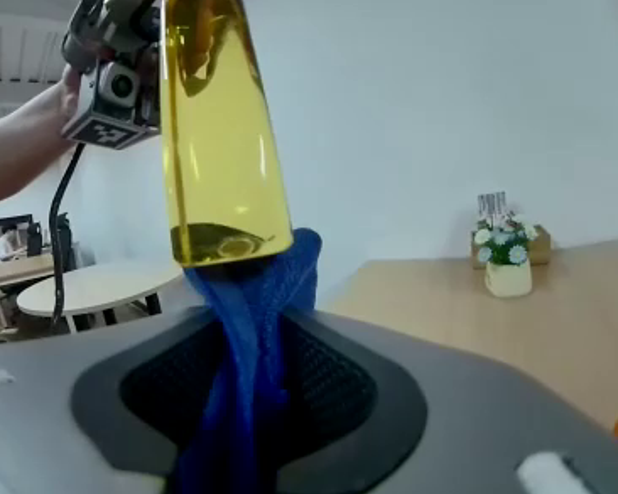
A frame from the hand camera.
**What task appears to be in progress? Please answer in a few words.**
Wiping a yellow transparent container with a cloth

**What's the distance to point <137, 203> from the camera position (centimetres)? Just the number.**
185

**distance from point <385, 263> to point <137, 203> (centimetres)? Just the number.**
199

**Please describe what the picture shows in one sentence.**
A gripper holds a blue cloth against a yellow transparent container in a white-walled room, with a small pot of flowers on a wooden surface and a round table in the background.

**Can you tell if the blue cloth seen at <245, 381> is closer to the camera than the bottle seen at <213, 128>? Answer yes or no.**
No

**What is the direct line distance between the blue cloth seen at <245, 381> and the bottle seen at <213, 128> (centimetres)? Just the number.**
10

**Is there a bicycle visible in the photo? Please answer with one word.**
No

